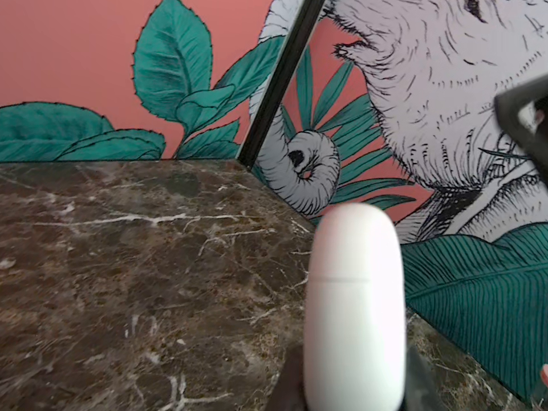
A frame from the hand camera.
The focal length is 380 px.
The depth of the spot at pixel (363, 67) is 73.9cm.
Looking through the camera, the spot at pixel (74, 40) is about 56.5cm away.
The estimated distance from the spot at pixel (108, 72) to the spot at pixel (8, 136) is 14.6cm.
